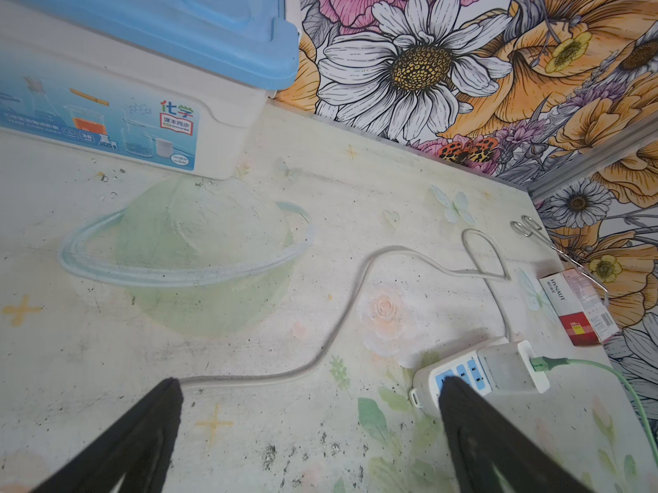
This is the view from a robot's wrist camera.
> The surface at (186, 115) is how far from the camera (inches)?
9.9 in
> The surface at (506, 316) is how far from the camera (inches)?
20.1 in
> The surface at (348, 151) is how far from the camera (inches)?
19.6 in
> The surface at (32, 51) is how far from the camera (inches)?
7.6 in
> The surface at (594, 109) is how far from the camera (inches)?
24.6 in
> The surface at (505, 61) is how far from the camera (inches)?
19.7 in
